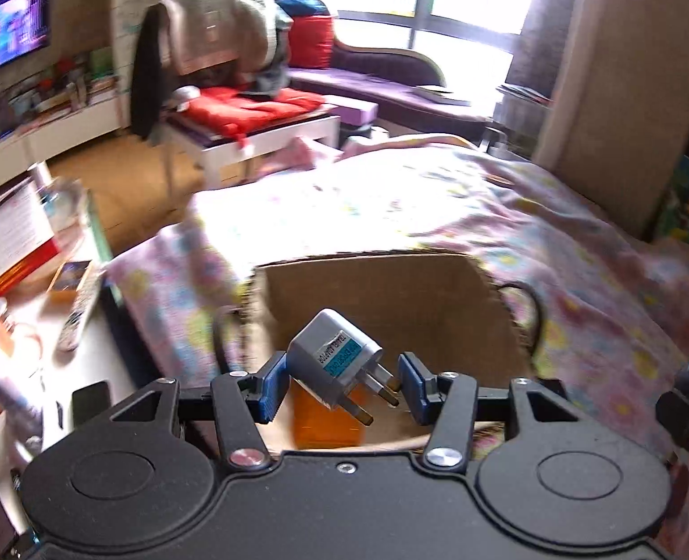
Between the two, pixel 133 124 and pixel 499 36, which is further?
pixel 499 36

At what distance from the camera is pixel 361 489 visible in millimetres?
50

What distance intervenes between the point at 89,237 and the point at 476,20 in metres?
2.015

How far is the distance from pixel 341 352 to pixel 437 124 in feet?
4.155

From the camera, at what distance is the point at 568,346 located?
35.8 centimetres

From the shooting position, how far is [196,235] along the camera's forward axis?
0.441 metres

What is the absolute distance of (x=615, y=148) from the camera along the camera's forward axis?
0.601 m

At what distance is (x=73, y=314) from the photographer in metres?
0.405

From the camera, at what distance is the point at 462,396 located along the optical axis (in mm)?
90

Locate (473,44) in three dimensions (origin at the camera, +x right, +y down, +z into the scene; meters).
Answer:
(0.714, -1.314, 1.414)

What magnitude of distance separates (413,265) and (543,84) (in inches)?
53.10

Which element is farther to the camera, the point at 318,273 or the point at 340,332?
the point at 318,273

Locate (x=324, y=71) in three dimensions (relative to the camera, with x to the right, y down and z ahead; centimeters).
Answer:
(-11.0, -113.5, 156.4)

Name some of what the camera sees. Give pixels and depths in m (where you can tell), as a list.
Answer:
- white side table (40, 348)
- flowered blanket (590, 281): 0.458 m
- grey plug adapter (333, 359): 0.128 m
- open brown lined basket (389, 285): 0.321 m

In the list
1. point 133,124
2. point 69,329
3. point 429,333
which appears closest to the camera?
point 429,333

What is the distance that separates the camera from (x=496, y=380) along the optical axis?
259 mm

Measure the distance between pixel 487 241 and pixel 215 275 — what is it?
41.1 centimetres

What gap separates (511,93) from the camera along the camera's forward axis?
0.976 metres
